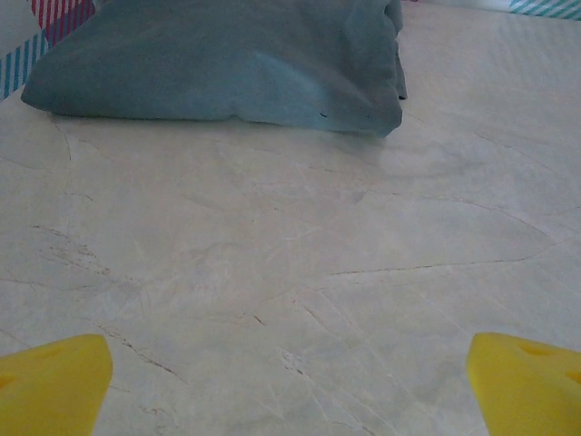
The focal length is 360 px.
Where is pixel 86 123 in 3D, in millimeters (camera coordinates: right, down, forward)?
(-134, -64, 238)

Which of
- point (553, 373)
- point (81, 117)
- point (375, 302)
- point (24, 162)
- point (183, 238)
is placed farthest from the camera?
point (81, 117)

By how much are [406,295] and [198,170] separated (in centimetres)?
13.3

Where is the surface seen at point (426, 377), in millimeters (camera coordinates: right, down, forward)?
(56, 63, 140)

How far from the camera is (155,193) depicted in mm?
199

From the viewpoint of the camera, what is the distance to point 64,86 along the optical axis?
0.22m

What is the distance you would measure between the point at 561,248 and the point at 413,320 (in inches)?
3.66

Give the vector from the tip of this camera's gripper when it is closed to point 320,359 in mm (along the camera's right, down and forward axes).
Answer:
(13, 22, 52)

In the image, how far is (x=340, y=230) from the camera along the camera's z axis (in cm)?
18.5

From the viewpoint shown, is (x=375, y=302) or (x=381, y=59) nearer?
(x=375, y=302)

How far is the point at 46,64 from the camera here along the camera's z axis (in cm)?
22.4

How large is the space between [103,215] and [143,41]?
4.62 inches

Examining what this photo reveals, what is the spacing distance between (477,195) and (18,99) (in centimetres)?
31.5

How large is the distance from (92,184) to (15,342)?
0.298 feet

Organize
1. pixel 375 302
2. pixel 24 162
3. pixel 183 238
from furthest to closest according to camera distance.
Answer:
pixel 24 162
pixel 183 238
pixel 375 302

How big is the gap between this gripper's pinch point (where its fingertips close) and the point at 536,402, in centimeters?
5.4

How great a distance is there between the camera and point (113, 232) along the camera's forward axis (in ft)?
0.60

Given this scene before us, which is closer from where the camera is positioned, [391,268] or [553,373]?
[553,373]

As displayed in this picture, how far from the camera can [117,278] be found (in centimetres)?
16.6

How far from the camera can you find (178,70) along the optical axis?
21.5 centimetres

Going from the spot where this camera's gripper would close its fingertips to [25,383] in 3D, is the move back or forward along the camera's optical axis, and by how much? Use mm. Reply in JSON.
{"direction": "back", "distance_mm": 26}

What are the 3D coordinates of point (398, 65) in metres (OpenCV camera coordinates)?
(0.086, -0.117, 0.270)

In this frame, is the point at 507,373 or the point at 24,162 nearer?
the point at 507,373

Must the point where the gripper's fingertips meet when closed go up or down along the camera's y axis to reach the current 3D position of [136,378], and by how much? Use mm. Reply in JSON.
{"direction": "down", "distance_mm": 27}

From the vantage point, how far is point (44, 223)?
0.19 meters

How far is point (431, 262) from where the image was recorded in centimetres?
17.3

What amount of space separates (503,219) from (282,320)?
132 millimetres
